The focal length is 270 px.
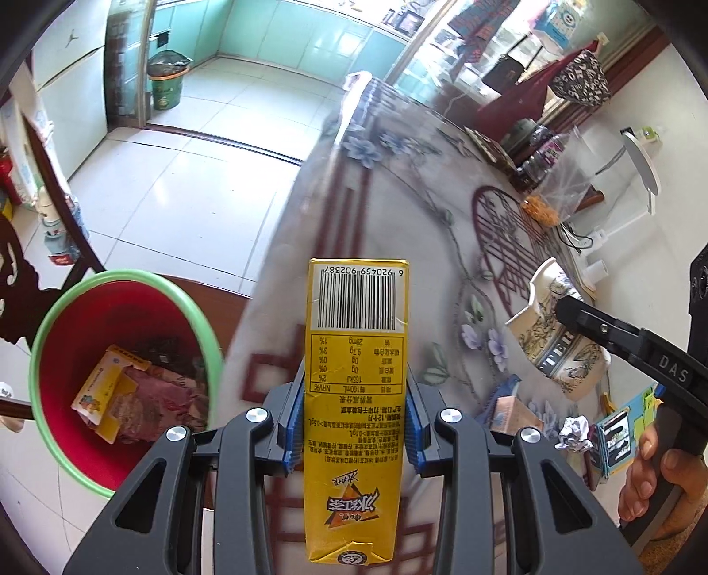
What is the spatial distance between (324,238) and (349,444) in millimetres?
190

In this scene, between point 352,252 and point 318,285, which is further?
point 352,252

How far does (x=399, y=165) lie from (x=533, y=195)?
412 millimetres

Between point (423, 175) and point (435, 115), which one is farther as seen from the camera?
point (435, 115)

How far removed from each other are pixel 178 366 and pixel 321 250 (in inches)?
11.88

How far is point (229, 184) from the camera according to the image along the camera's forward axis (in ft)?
3.555

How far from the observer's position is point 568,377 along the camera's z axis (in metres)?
0.128

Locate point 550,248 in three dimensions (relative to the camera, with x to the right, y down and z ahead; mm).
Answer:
(490, -124, 544)

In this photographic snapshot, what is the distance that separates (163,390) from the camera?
0.314 m

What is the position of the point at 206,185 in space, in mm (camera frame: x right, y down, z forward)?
(-676, -514, 1032)

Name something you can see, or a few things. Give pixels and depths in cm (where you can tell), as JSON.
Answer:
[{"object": "yellow carton", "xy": [356, 389], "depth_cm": 8.9}, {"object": "blue-framed card", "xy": [619, 433]}, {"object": "worktop", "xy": [398, 185], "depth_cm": 32.9}, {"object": "bin", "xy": [115, 376]}]

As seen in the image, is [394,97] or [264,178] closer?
[394,97]

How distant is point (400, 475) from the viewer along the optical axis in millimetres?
88

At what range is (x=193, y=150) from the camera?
1.069 metres

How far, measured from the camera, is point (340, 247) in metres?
0.247

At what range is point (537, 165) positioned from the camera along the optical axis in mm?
508

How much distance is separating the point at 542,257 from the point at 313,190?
500 mm

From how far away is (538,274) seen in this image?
0.154 m
